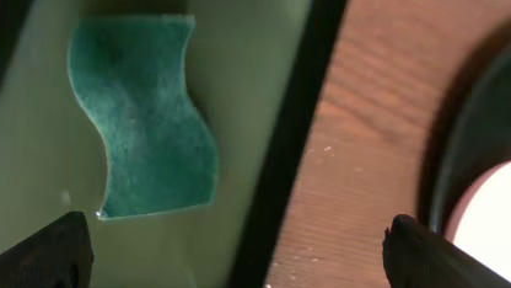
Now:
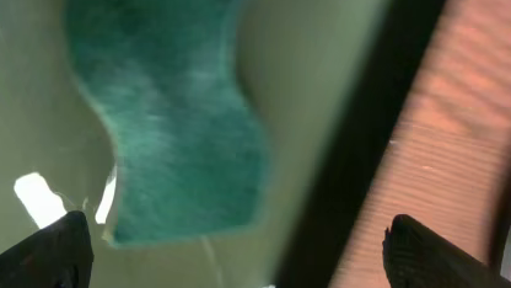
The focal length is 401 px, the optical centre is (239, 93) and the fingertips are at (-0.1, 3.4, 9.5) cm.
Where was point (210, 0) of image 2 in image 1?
[170, 41]
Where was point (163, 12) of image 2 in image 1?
[137, 50]
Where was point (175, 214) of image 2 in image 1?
[149, 194]
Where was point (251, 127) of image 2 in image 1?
[202, 129]
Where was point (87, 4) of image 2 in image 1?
[84, 45]
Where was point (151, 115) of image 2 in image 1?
[130, 119]
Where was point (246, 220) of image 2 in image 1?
[202, 200]
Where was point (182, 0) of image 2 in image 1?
[150, 41]
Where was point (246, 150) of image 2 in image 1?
[199, 146]
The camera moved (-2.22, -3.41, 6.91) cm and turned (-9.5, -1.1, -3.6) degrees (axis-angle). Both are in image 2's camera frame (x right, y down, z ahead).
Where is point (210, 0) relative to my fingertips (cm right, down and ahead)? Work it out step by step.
Match in image 1: (170, 41)
Lens distortion: small
Without the rotation = (170, 41) rotated by (9.5, 1.1, 3.6) degrees = (181, -33)
Shift in y = -33 - 0 = -33 px
Pixels from centre = -33 - 93 = -126 px
Depth = (focal length * move down - pixels from centre * move ahead) / shift = (401 * (-3.41) - (-126) * 6.91) / (-33) = (-1367.41 - (-870.66)) / (-33) = -496.75 / (-33) = 15.1 cm
Right of the camera = (x - centre x) * depth / focal length = (210 - 239) * 15.1 / 401 = -1.1 cm
Down from the camera = (y - centre y) * depth / focal length = (0 - 93) * 15.1 / 401 = -3.5 cm
From the fingertips = (right, down, depth) - fingertips = (-1.1, -3.5, 15.1) - (-0.1, 3.4, 9.5) = (-1.0, -6.9, 5.6) cm
Between the fingers? no
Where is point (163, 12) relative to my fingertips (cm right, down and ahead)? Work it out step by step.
Match in image 1: (137, 50)
Lens distortion: small
Without the rotation = (137, 50) rotated by (9.5, 1.1, 3.6) degrees = (147, -25)
Shift in y = -25 - 12 = -37 px
Pixels from centre = -25 - 93 = -118 px
Depth = (focal length * move down - pixels from centre * move ahead) / shift = (401 * (-3.41) - (-118) * 6.91) / (-37) = (-1367.41 - (-815.38)) / (-37) = -552.03 / (-37) = 14.9 cm
Right of the camera = (x - centre x) * depth / focal length = (163 - 239) * 14.9 / 401 = -2.8 cm
Down from the camera = (y - centre y) * depth / focal length = (12 - 93) * 14.9 / 401 = -3.0 cm
From the fingertips = (right, down, depth) - fingertips = (-2.8, -3.0, 14.9) - (-0.1, 3.4, 9.5) = (-2.7, -6.4, 5.4) cm
Between the fingers? no
